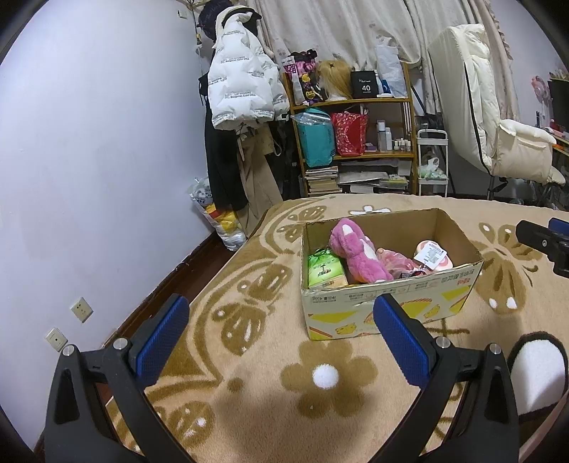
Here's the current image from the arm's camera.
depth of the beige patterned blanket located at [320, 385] around 22 cm
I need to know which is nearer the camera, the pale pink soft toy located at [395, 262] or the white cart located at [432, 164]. the pale pink soft toy
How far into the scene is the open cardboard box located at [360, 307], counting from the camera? around 23 cm
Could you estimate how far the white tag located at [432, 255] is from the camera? around 29 cm
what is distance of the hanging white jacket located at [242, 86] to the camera around 80 cm
